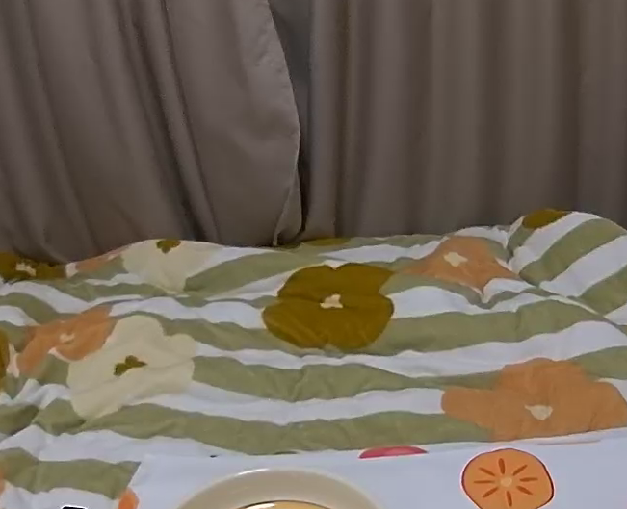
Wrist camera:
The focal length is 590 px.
point (312, 494) depth value:
0.46 metres
point (224, 142) depth estimate:
1.34 metres
camera-to-point (411, 73) distance:
1.39 metres
point (27, 301) depth from viewpoint:
1.27 metres
3D dist point (312, 494) to point (411, 73):
1.15 metres
